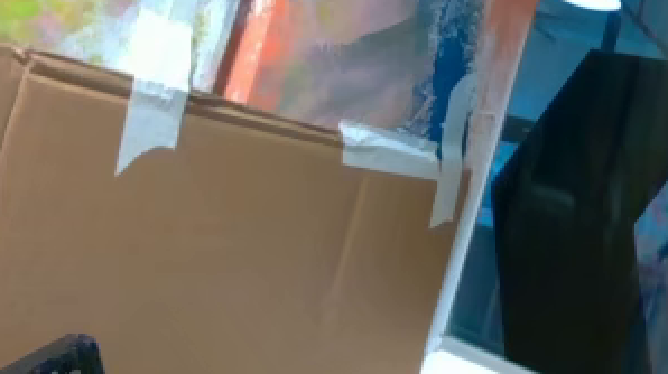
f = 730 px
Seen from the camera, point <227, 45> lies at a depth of 25.0 inches.
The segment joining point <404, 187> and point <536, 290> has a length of 9.4 inches.
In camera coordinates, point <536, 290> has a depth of 36.8 inches.
